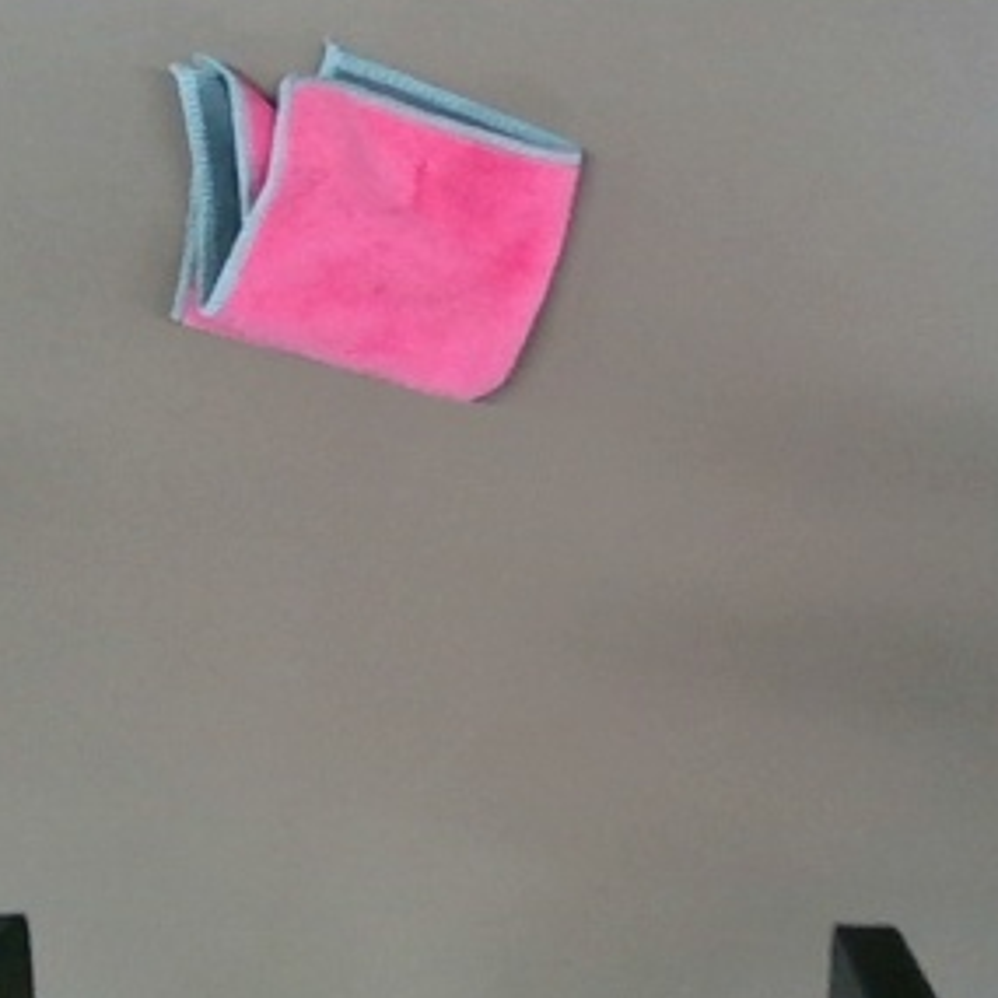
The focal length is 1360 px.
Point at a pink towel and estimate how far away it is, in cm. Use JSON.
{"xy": [379, 222], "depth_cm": 53.6}
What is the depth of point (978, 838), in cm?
63.3
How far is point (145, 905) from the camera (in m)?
0.642
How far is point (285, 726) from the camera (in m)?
0.616
